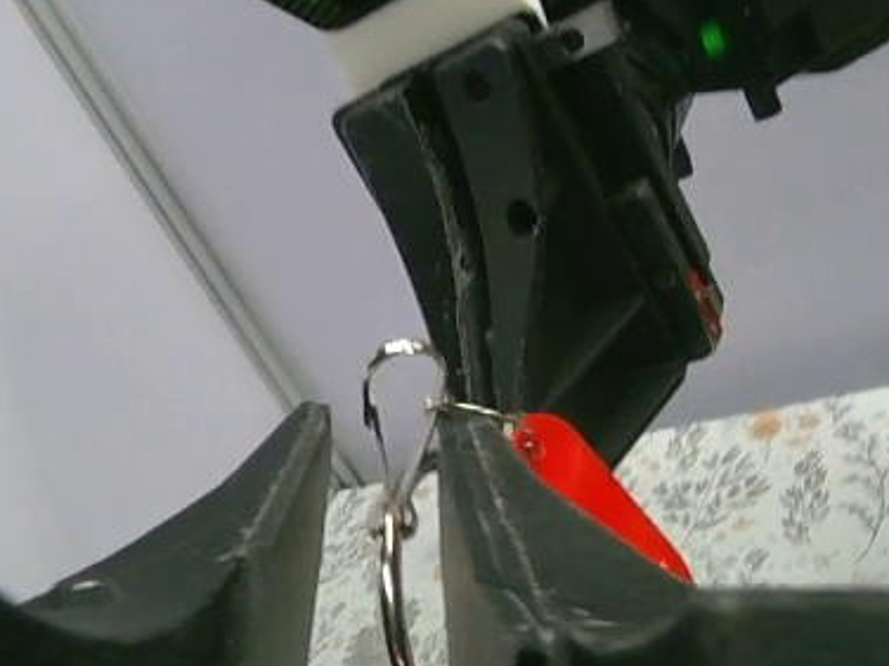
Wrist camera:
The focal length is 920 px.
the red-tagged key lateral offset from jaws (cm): right by 3.6
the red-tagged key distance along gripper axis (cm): 2.5
